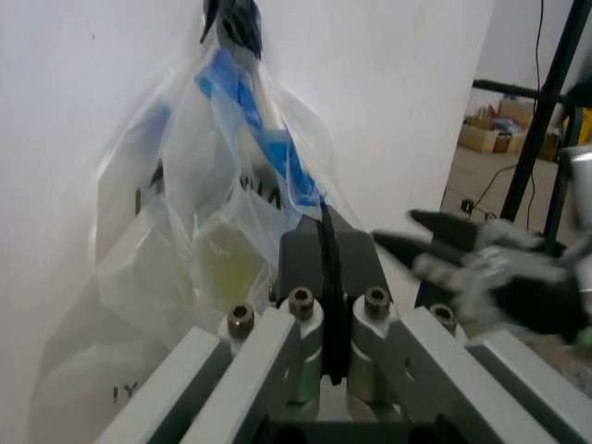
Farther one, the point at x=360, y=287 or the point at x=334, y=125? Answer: point at x=334, y=125
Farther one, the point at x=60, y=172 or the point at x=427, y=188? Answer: point at x=427, y=188
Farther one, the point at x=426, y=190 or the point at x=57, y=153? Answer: point at x=426, y=190
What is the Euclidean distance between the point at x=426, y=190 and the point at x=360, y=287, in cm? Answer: 60.0
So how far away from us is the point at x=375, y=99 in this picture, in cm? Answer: 48.3
